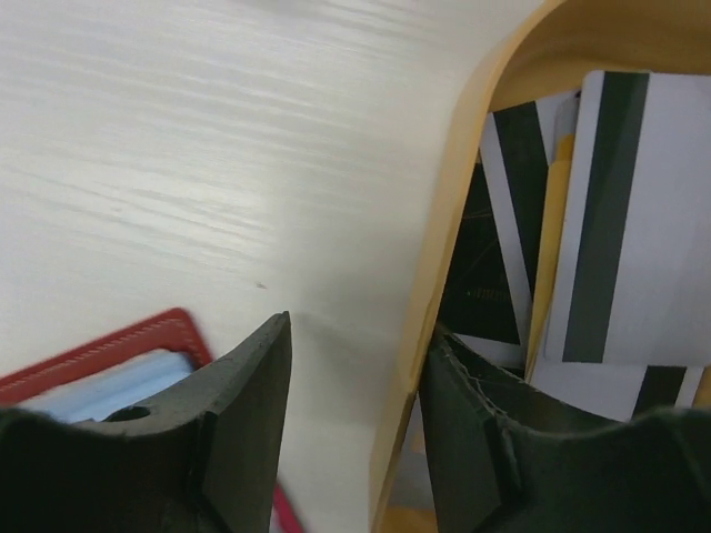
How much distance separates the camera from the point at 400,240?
6.18 inches

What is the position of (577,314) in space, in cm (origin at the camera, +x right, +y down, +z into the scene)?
(6.6, 1.4, 14.3)

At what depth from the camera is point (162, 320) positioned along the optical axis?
16.4 centimetres

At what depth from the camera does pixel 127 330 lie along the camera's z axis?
6.50 inches

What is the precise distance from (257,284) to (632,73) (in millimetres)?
126

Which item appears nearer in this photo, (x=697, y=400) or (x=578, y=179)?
(x=578, y=179)

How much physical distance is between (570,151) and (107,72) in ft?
0.455

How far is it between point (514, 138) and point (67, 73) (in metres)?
0.135

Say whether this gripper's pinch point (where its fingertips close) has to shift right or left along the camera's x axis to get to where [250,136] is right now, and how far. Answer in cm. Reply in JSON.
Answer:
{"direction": "left", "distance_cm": 3.1}

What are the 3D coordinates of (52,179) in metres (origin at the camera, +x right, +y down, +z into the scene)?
(-0.097, -0.028, 0.153)

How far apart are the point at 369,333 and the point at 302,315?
24 millimetres

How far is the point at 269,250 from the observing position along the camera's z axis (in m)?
0.158

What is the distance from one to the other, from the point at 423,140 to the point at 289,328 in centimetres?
7.0

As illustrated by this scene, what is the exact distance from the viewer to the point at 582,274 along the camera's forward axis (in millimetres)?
140

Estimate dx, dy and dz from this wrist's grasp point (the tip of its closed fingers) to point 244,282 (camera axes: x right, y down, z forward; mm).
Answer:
(-36, -12, 11)

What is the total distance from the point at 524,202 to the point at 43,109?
149 mm

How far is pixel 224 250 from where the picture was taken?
0.519ft

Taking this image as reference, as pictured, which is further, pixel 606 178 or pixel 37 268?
pixel 37 268

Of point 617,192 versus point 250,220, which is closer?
point 617,192

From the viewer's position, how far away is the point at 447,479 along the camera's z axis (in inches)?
3.68

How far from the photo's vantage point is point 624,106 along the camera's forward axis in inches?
5.06

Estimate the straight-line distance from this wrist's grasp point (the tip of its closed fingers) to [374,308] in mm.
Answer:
16

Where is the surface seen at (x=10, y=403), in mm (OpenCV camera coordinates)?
(-123, 49, 169)

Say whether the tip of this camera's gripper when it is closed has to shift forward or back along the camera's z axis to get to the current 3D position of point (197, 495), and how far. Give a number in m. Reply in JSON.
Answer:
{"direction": "back", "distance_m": 0.089}

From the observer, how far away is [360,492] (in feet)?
0.596
